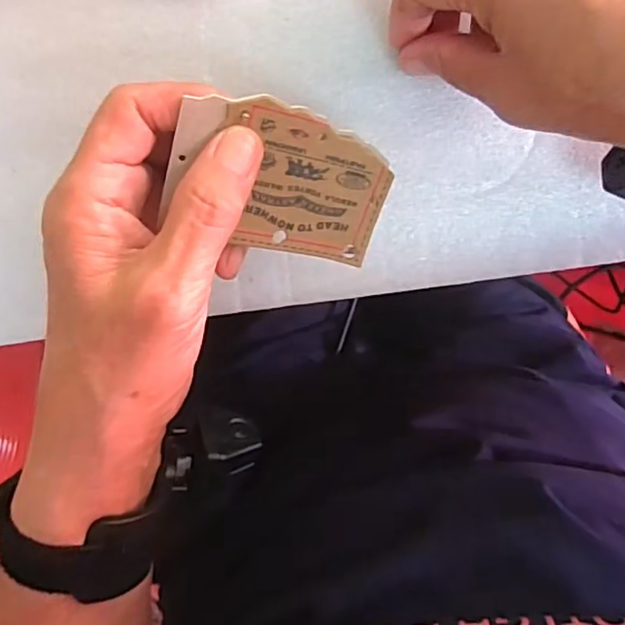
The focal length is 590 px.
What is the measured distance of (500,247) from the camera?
0.868ft

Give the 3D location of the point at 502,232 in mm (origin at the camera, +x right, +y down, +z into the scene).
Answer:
(86, -38, 263)

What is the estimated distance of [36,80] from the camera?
25.8 centimetres

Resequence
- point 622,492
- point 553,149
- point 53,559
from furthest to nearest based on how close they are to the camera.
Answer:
point 622,492 > point 553,149 > point 53,559

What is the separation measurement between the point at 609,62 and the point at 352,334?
27.3 cm

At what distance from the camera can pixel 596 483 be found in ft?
0.989

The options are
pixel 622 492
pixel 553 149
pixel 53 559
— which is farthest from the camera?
pixel 622 492

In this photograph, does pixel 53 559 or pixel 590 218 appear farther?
pixel 590 218

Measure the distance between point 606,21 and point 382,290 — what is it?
142 mm

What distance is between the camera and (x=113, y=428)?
0.195m

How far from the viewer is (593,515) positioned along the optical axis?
28.6 cm

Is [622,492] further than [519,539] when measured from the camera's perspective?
Yes

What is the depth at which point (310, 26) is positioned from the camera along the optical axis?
0.823ft

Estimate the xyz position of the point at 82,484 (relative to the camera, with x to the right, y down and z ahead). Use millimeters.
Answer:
(-77, 55, 207)

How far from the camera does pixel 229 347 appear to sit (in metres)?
0.383

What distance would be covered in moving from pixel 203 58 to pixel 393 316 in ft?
0.769

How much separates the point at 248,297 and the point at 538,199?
139mm

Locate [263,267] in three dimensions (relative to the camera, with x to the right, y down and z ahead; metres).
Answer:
(-0.023, -0.023, 0.271)

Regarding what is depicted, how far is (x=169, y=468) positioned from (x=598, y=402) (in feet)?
0.878

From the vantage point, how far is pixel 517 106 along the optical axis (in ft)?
0.635

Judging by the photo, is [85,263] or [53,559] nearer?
[85,263]

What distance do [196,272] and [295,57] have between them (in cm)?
12.8

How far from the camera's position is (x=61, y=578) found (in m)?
0.226
